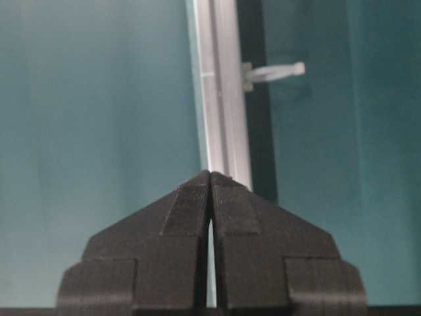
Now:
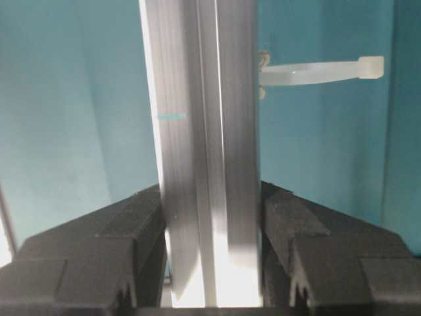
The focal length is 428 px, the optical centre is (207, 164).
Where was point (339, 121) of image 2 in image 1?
[369, 185]
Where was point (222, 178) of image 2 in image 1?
moved
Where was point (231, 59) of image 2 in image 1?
moved
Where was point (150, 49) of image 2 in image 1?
moved
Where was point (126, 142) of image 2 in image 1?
[72, 215]
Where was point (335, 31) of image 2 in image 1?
[352, 62]
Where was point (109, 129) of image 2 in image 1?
[49, 196]
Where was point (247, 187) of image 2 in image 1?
moved
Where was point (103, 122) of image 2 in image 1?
[42, 186]
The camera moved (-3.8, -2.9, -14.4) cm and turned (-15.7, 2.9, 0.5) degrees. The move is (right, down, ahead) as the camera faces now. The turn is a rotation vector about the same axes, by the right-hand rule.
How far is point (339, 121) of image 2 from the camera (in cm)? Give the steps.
Same point in image 1: (369, 185)
Lens distortion: small
With the camera's turn undone = (369, 185) rotated by (15.7, -2.9, -0.5) degrees = (348, 65)
Parallax in y = 65 - 121 = -56 px
Pixels from centre = 65 - 164 = -99 px
Depth = (focal length × move down - pixels from centre × move ahead) / parallax = (428 × (-2.9) - (-99) × (-14.4)) / (-56) = (-1241.2 - 1425.6) / (-56) = -2666.8 / (-56) = 47.6 cm
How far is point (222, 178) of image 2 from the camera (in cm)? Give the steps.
Same point in image 1: it moved, so can't triangulate
Depth ≈ 11.9 cm
